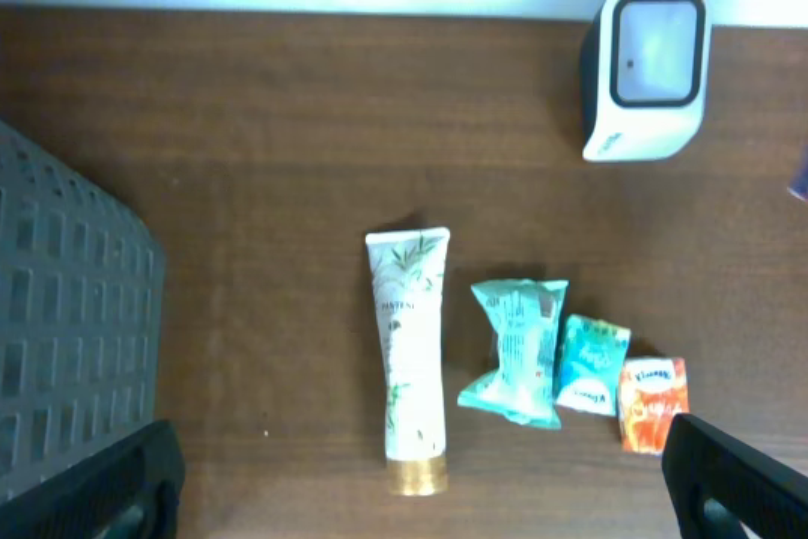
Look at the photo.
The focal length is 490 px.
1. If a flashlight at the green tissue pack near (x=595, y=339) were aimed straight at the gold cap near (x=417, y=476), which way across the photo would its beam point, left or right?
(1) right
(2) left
(2) left
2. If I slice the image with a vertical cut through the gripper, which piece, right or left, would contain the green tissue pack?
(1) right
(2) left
(1) right
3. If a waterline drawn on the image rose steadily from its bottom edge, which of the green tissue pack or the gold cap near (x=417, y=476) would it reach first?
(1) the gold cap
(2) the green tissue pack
(1) the gold cap
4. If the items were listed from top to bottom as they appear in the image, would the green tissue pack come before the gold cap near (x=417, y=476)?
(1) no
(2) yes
(2) yes
